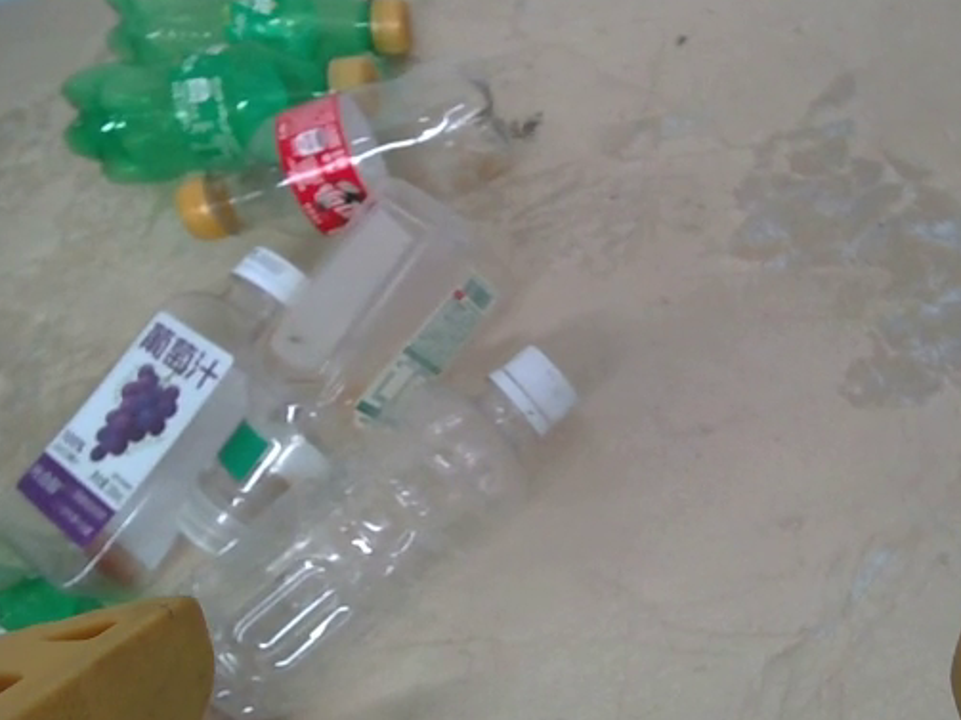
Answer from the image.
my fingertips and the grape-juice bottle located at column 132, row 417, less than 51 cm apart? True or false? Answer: true
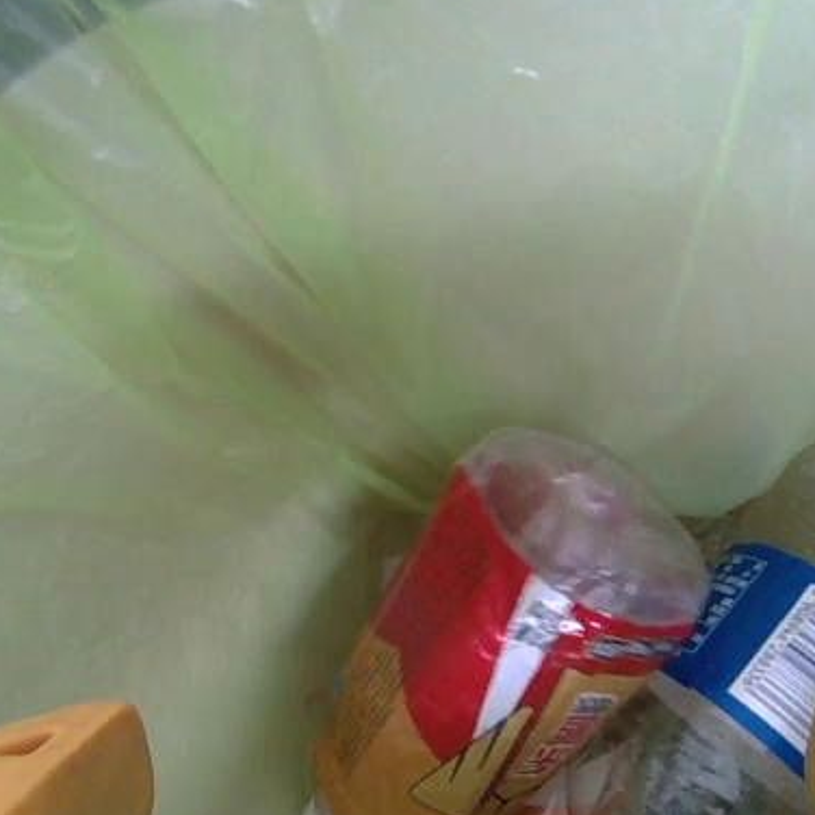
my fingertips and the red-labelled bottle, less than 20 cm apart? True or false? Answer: true
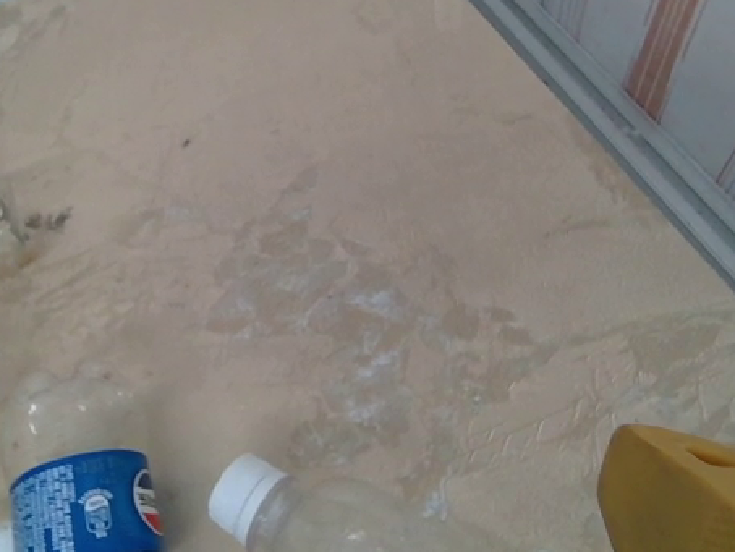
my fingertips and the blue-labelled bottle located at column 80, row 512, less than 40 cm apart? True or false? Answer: true
